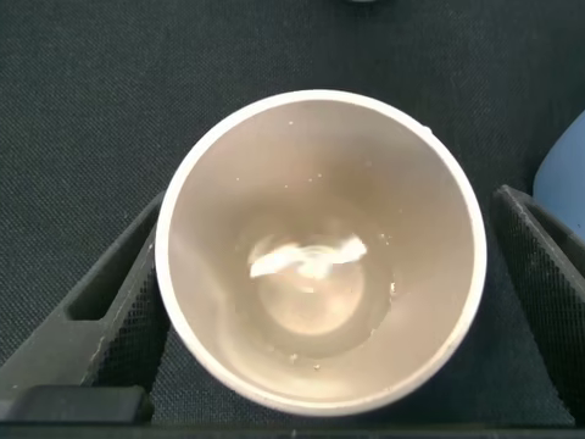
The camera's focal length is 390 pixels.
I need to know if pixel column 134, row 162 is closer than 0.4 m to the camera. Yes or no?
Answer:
Yes
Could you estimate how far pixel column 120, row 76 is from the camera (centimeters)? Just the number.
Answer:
22.9
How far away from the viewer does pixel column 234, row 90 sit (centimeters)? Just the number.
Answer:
22.4
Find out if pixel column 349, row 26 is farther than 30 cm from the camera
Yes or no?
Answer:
No
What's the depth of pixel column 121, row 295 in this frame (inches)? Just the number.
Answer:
3.2
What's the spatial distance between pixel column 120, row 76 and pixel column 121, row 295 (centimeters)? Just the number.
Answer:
18.8
